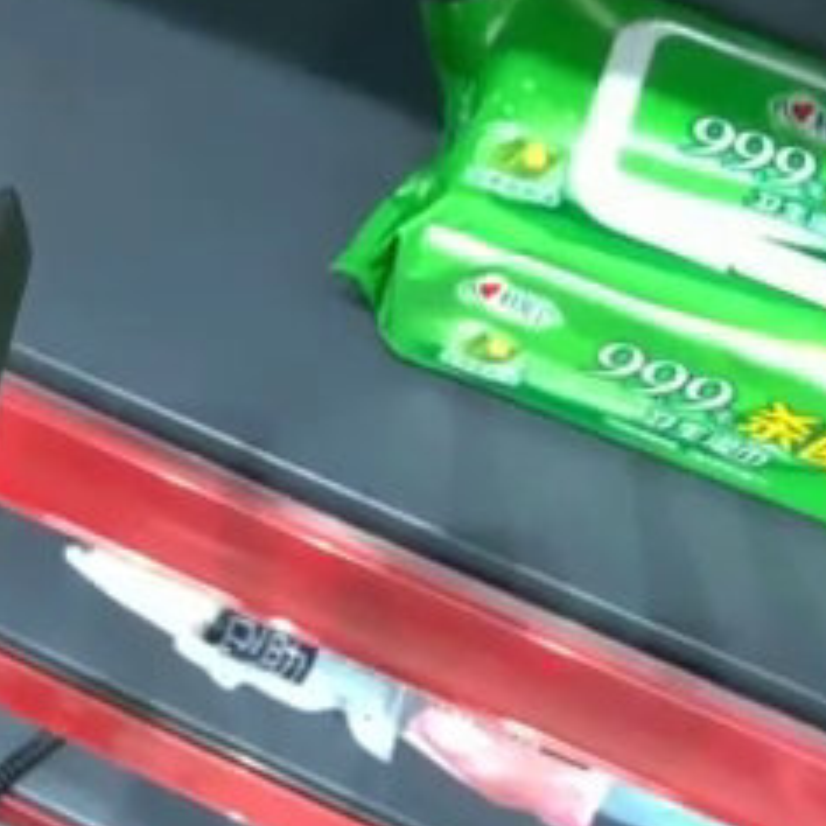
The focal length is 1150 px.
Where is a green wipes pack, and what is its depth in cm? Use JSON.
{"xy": [628, 264], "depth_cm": 27.5}
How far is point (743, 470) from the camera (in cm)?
30.8
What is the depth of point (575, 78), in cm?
30.3
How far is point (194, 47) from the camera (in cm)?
38.8
